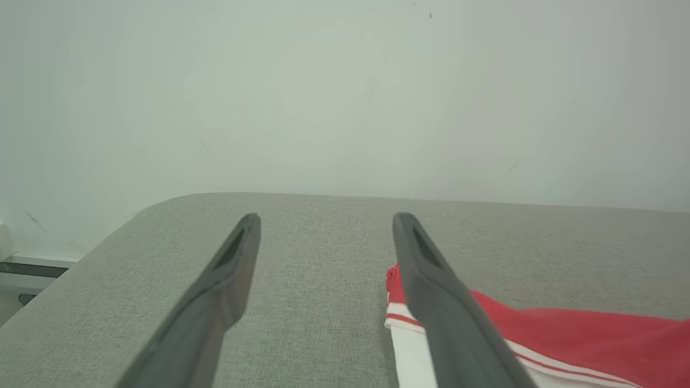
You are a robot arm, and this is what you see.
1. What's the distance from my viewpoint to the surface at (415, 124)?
62.3 centimeters
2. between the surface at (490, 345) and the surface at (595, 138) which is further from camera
the surface at (595, 138)
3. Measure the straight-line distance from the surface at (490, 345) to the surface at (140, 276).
35.0 centimeters
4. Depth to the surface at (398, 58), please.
58.3 centimeters
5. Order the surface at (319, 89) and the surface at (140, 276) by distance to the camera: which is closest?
the surface at (140, 276)
